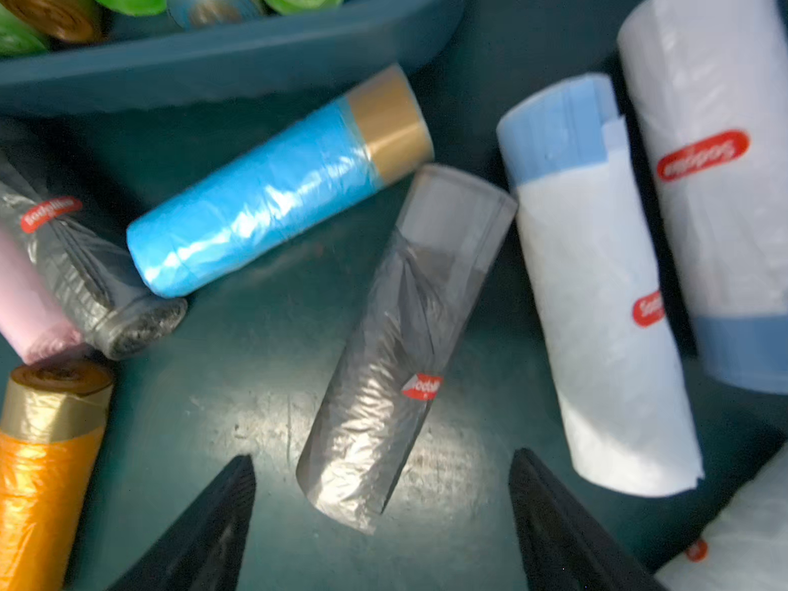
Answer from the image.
If a divider is placed between the orange roll at [57, 399] and the blue roll at [359, 143], on which side of it in the image does the orange roll at [57, 399] end up, left or right?
Left
From the camera's view, can you rule out the orange roll at [57, 399] being to the left of the blue roll at [359, 143]?
No
In a NumPy image array indexed as img[row, col] with row 0 at the top, is the row index of the blue roll at [359, 143] larger than that of the orange roll at [57, 399]?
No
